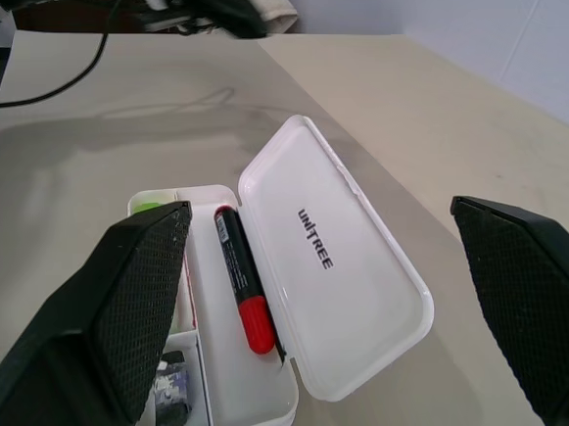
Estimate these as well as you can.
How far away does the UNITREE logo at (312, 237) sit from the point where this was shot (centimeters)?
24.7 cm
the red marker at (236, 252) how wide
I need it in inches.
0.7 in
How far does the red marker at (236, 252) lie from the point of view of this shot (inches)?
10.8 in
